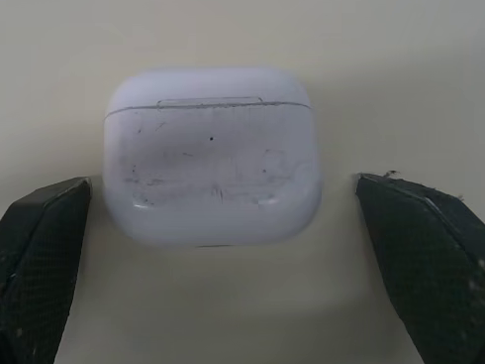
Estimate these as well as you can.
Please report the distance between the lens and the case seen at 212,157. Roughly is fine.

0.09 m

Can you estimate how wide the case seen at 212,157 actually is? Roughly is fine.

0.05 m

